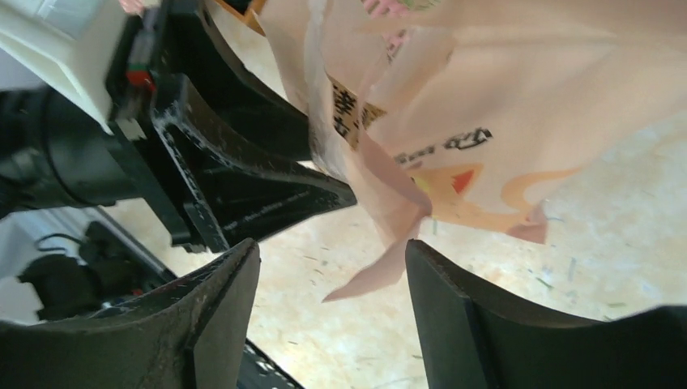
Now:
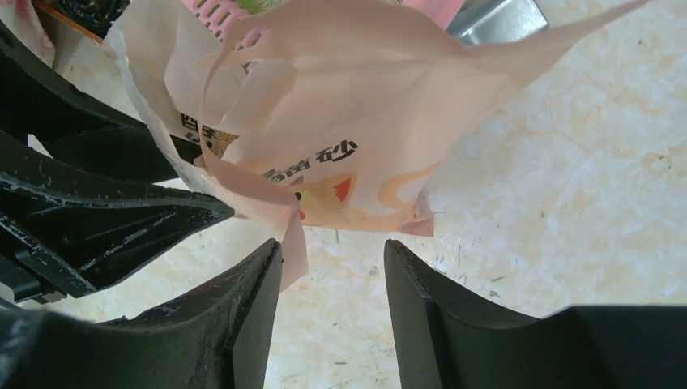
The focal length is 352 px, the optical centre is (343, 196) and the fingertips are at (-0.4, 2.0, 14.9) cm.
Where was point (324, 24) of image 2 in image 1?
out of view
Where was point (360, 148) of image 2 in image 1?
[494, 138]
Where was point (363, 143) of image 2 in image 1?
[499, 133]
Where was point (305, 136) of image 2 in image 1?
[444, 120]
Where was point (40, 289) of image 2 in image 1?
[189, 239]
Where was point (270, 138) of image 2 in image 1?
[411, 118]
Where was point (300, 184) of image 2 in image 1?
[417, 169]
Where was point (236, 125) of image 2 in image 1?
[384, 99]
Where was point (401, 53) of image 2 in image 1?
[594, 29]
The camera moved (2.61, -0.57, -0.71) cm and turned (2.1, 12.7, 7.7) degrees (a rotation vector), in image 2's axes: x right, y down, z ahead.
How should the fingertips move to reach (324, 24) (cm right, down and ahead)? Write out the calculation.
In image 1: out of view, so can't triangulate
Estimated depth ~ 13.2 cm
Right of the camera = (x - centre x) * depth / focal length = (324 - 343) * 13.2 / 352 = -0.7 cm
Down from the camera = (y - centre y) * depth / focal length = (24 - 196) * 13.2 / 352 = -6.5 cm
Offset = (right, down, depth) - fingertips = (-0.7, -6.5, 13.2) - (-0.4, 2.0, 14.9) = (-0.3, -8.5, -1.7) cm
Would closing now pinch that exact spot? no
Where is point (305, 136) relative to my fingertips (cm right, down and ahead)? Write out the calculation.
In image 1: (444, 120)
Lens distortion: small
Without the rotation = (444, 120) rotated by (-2.1, -12.7, -7.7) degrees = (353, 129)
Shift in x = 353 - 305 = 48 px
Pixels from centre = 353 - 343 = 10 px
Depth = (focal length * move right - pixels from centre * move ahead) / shift = (352 * 2.61 - 10 * (-0.71)) / 48 = (918.72 - (-7.1)) / 48 = 925.82 / 48 = 19.3 cm
Right of the camera = (x - centre x) * depth / focal length = (305 - 343) * 19.3 / 352 = -2.1 cm
Down from the camera = (y - centre y) * depth / focal length = (136 - 196) * 19.3 / 352 = -3.3 cm
Offset = (right, down, depth) - fingertips = (-2.1, -3.3, 19.3) - (-0.4, 2.0, 14.9) = (-1.7, -5.3, 4.4) cm
Would closing now pinch that exact spot? no
